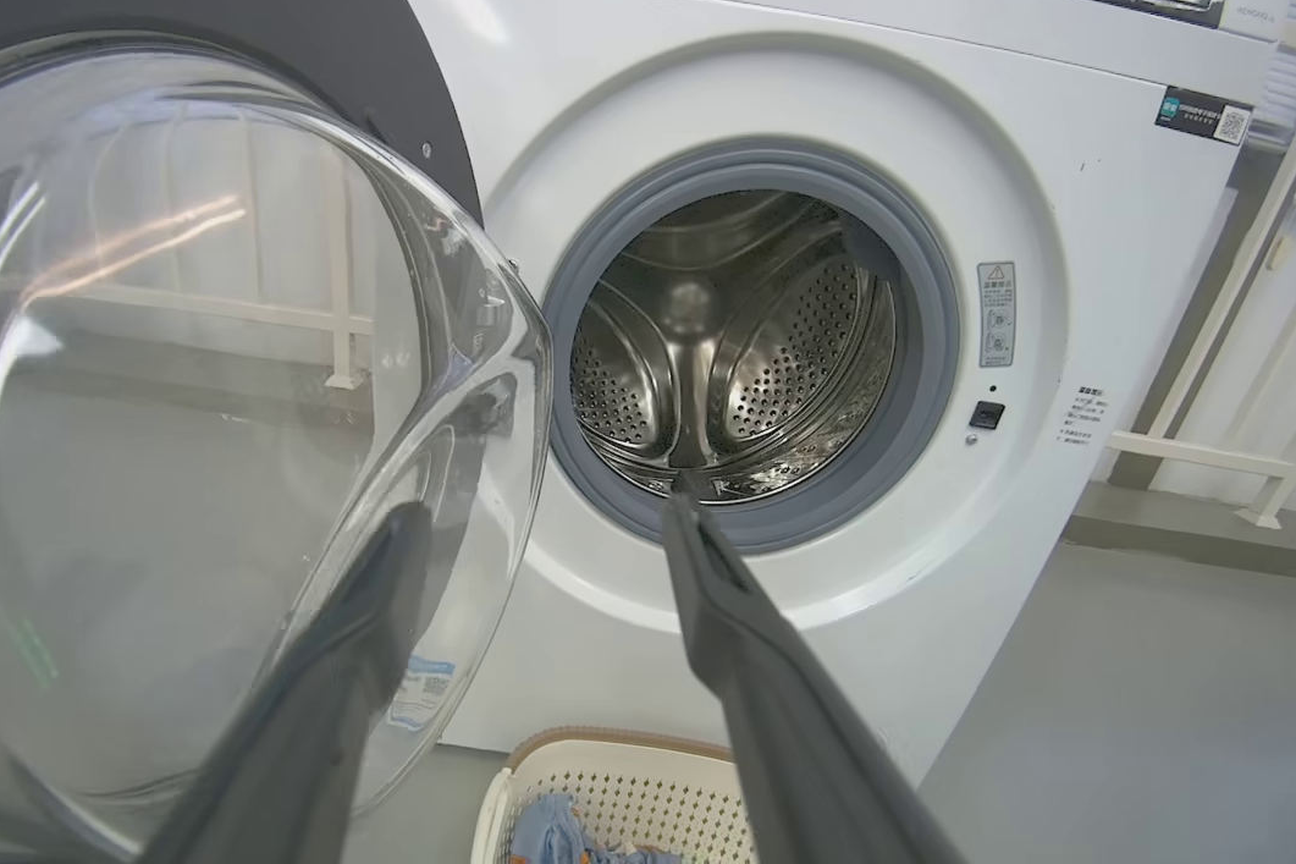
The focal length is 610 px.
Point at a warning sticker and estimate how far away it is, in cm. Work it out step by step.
Location: (996, 273)
Endpoints: (996, 263), (998, 366)
Apparent span = sqrt((998 - 996)^2 + (366 - 263)^2) = 103 px
Physical span: about 7.6 cm
Distance from the camera = focal length * physical span / apparent span = 610 * 7.6 / 103 = 45.0 cm
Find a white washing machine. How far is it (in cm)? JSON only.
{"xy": [985, 128], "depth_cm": 37.9}
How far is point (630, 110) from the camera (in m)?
0.393
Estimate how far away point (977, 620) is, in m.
0.512
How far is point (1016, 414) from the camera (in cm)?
45.7
